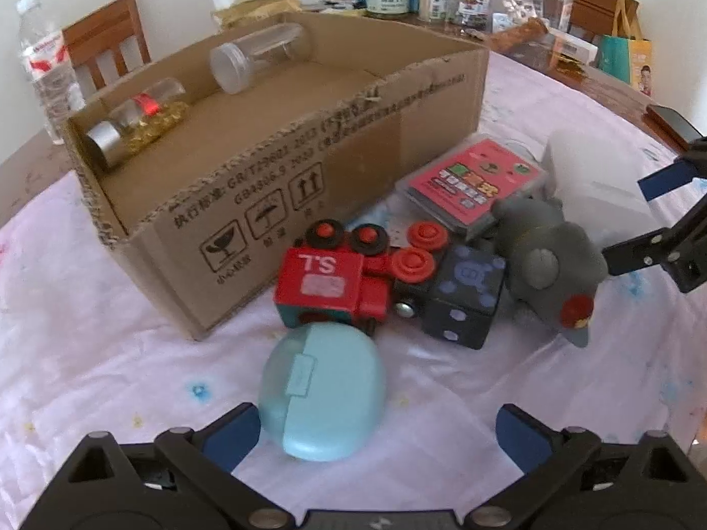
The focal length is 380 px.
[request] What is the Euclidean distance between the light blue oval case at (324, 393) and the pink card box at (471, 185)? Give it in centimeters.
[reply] The distance is about 14.3 centimeters.
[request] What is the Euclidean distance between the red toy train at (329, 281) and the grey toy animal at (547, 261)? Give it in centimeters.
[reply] The distance is about 9.1 centimeters.
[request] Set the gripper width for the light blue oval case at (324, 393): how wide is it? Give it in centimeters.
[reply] Best guess: 4.9 centimeters.
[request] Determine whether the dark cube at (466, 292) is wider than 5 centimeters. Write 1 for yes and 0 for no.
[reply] 0
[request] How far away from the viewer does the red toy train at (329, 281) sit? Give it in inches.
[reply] About 6.2 inches.
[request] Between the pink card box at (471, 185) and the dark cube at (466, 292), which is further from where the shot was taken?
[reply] It's the pink card box.
